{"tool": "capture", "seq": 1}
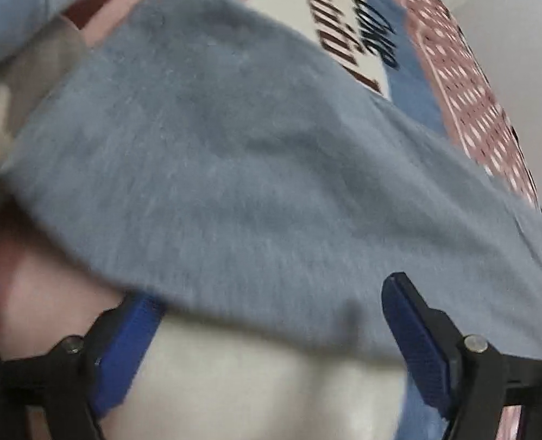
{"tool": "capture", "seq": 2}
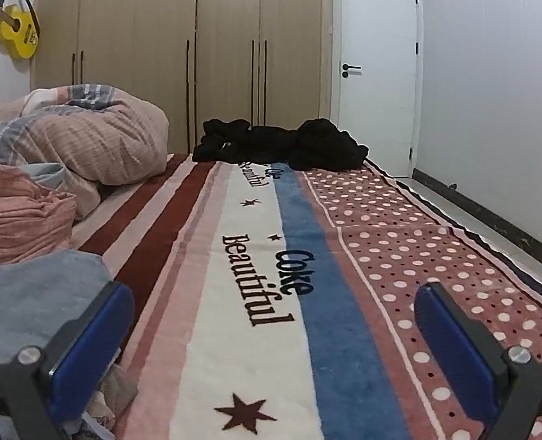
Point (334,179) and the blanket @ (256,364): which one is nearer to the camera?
the blanket @ (256,364)
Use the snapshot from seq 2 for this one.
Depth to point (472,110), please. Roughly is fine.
200 cm
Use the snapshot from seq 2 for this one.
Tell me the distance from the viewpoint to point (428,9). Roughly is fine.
228 cm
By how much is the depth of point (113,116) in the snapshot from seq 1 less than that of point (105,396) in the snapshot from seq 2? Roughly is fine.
14 cm
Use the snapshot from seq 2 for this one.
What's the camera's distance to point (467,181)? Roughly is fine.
217 cm
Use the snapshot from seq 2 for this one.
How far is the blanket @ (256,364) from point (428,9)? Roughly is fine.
313 cm
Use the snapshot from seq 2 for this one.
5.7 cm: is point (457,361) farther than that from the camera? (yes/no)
yes
